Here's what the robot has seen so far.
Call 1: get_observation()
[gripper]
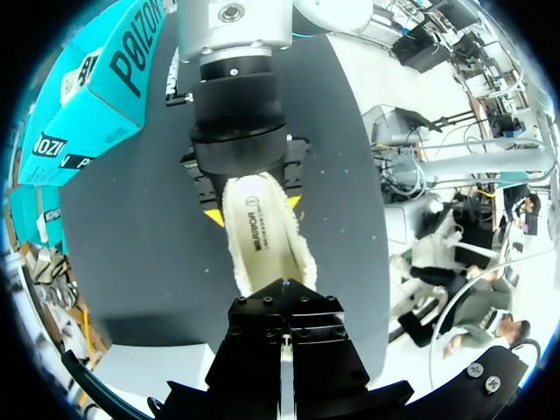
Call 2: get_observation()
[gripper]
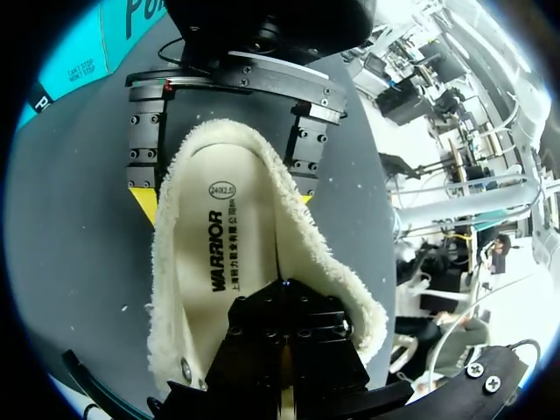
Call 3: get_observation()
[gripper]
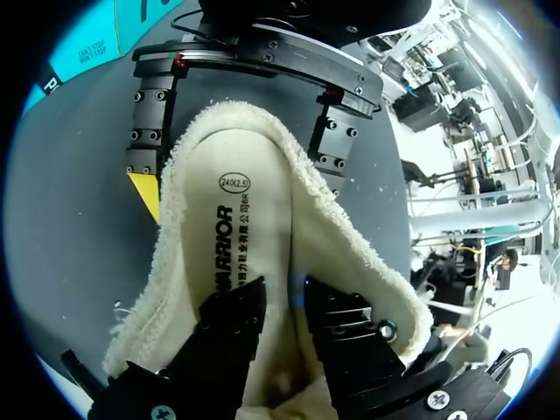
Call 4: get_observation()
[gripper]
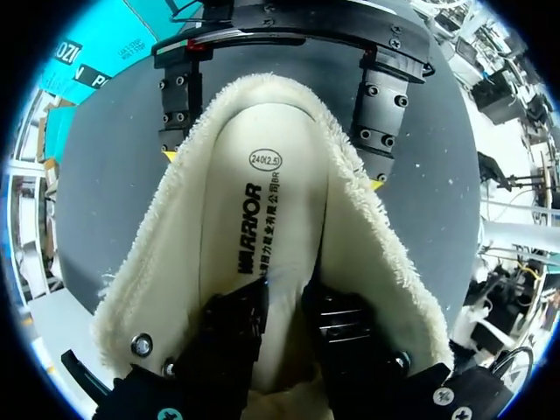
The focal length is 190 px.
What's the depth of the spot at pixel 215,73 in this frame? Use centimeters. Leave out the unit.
11.7

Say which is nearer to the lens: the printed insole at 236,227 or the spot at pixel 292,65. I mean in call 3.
spot at pixel 292,65

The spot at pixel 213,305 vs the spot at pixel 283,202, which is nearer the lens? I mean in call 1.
spot at pixel 283,202

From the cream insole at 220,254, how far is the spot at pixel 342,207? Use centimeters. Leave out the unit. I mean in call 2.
14.1

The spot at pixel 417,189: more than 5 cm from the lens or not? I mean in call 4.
yes

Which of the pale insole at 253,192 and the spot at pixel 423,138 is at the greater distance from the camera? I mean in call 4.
spot at pixel 423,138

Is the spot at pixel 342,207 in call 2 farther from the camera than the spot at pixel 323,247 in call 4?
yes

